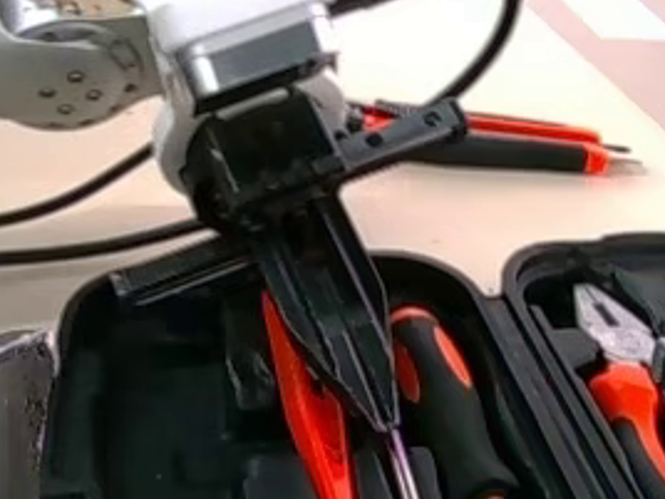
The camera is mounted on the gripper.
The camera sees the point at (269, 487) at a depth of 26.0 centimetres.
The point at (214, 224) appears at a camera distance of 31.9 centimetres.
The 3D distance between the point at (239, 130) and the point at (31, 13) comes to 9.1 centimetres.
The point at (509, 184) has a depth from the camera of 48.0 centimetres.
